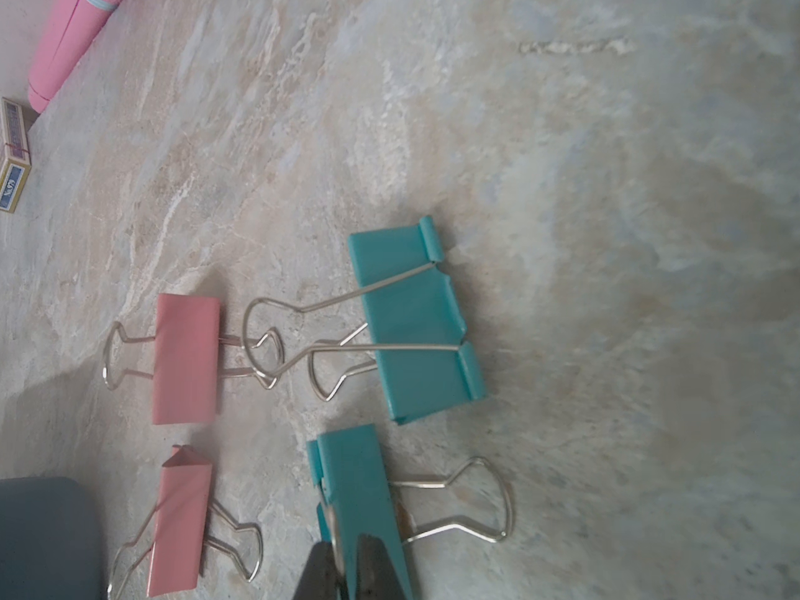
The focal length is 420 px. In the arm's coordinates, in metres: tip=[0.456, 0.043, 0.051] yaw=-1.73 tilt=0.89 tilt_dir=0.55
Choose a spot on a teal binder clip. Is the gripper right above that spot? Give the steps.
Teal binder clip: at (361, 492)
Where the gripper would land: (420, 524)
Error right in the image ≈ -0.012 m
Error up in the image ≈ 0.009 m
Image right, in the arm's axes = (cos(yaw), sin(yaw)) = (cos(-1.73), sin(-1.73)) = (-0.159, -0.987)
Image up, in the arm's axes = (-sin(yaw), cos(yaw)) = (0.987, -0.159)
Move = error right * image right + error up * image up = -0.012 * (-0.159, -0.987) + 0.009 * (0.987, -0.159) = (0.011, 0.010) m
Target = tip + move = (0.456, 0.043) + (0.011, 0.010) = (0.467, 0.053) m
Distance to move = sqrt(0.011^2 + 0.010^2) = 0.015 m
Lined up (within 0.02 m)? 0.015 < 0.02, so yes
